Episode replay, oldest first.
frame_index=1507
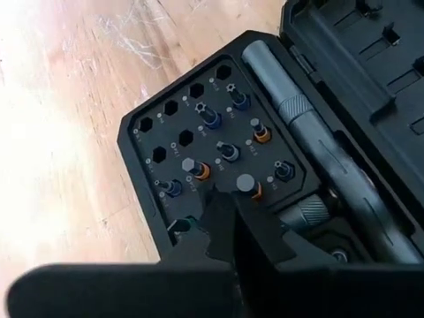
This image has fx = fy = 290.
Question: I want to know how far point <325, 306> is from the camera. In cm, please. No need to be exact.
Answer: Its depth is about 4cm.

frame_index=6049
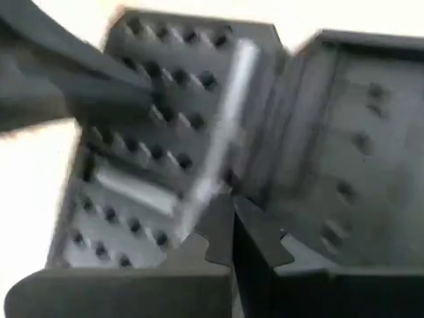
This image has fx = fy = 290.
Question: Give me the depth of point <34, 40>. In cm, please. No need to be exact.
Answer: Approximately 11cm.

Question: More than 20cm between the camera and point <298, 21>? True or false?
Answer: False

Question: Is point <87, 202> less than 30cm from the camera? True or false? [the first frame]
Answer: True

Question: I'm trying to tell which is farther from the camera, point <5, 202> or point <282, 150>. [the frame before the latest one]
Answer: Point <5, 202> is more distant.

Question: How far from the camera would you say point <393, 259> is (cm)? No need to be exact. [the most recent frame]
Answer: It's 11cm away.

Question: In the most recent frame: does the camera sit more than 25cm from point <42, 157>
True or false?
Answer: False

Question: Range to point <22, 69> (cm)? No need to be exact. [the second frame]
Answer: Estimated at 11cm.

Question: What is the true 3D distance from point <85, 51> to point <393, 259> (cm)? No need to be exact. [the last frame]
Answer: Roughly 15cm in a straight line.

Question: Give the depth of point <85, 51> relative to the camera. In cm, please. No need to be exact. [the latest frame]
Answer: It's roughly 12cm from the lens.

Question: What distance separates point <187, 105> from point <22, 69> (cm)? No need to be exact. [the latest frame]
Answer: I'd say 7cm.

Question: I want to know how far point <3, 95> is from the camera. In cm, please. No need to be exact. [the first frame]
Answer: I'd estimate 21cm.

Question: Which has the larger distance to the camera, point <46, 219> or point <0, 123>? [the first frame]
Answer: That's point <0, 123>.

